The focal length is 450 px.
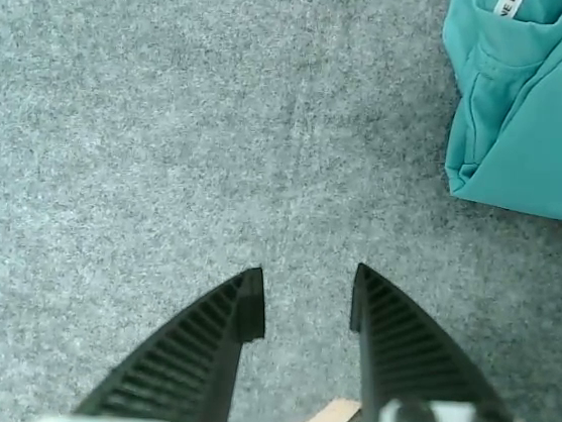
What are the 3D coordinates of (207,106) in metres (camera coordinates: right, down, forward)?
(-0.040, -0.057, 0.247)

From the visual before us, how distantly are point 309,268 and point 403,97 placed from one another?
0.102 metres

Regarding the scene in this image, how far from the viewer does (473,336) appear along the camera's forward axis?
0.775 feet

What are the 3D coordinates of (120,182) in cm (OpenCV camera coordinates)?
(-9.0, -1.6, 25.8)

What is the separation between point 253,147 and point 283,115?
0.023 m

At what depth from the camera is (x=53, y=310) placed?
0.886 ft

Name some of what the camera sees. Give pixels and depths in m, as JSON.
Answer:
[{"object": "teal shirt", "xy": [535, 92], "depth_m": 0.197}]

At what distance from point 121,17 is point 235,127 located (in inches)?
3.45

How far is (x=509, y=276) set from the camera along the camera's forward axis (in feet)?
0.759

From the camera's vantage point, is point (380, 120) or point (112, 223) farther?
point (112, 223)

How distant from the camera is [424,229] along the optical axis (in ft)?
0.771

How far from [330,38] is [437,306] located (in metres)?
0.150

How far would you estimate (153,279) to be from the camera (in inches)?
10.21

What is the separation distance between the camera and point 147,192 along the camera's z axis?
0.840 feet

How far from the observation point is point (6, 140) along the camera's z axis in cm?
26.7

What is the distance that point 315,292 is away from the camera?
0.246m
